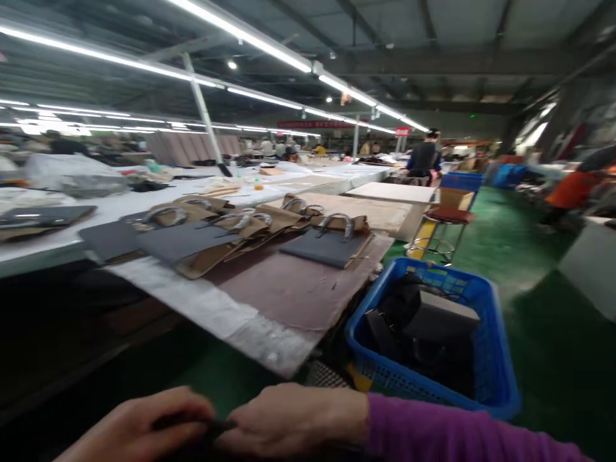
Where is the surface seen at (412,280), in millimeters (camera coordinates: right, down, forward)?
(621, 394, 1118)

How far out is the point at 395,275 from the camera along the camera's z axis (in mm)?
1149

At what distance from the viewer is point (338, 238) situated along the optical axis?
697 millimetres

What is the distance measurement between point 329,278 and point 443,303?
572 mm

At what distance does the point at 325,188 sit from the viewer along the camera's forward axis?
6.020ft

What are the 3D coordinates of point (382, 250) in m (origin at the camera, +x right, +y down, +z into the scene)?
(0.254, 0.089, 0.651)

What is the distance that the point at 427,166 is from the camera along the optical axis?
2.52 meters

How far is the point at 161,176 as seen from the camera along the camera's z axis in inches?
76.48

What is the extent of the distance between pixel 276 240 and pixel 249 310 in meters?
0.35

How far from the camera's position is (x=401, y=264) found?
1.11 meters

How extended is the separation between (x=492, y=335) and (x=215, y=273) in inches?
40.28

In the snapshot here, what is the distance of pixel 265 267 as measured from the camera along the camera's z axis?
59.4 cm

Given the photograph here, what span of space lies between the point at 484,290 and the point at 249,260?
110.5 cm

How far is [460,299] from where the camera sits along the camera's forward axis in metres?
1.03

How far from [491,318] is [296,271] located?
0.88 metres

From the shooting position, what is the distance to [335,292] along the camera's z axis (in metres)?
0.47

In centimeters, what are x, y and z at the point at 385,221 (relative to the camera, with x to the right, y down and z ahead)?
(35.7, -6.0, 87.9)
